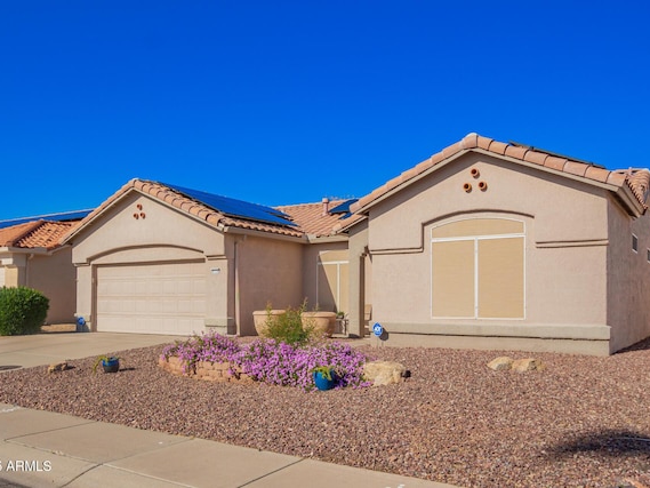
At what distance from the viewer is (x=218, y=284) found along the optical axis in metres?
17.4

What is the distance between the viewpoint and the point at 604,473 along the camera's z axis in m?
5.54

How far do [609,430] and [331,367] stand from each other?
163 inches

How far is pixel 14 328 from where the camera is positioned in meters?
19.3

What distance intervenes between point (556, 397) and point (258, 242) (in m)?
11.4

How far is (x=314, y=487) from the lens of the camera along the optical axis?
5616 mm

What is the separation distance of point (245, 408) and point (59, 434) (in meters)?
2.25

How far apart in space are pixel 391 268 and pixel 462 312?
6.32 ft

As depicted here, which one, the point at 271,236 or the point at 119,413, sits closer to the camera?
the point at 119,413

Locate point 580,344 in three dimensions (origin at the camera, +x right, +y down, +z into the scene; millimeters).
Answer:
(4864, 1911, 12044)

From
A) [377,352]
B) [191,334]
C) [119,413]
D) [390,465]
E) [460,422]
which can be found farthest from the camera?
[191,334]

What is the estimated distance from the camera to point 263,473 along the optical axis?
6046 mm

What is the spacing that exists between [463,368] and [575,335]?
2.89 meters

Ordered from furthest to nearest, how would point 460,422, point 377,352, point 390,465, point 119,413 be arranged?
point 377,352
point 119,413
point 460,422
point 390,465

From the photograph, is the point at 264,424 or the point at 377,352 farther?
the point at 377,352

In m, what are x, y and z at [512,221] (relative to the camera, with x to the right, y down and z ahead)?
(3.83, -0.47, 12.98)

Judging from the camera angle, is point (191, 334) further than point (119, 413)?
Yes

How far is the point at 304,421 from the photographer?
7669 millimetres

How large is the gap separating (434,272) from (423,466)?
8.07 meters

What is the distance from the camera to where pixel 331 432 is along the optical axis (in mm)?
7156

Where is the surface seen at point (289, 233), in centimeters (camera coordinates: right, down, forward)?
(-108, -31, 1947)

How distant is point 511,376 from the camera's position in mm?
9672

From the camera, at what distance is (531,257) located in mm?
12650
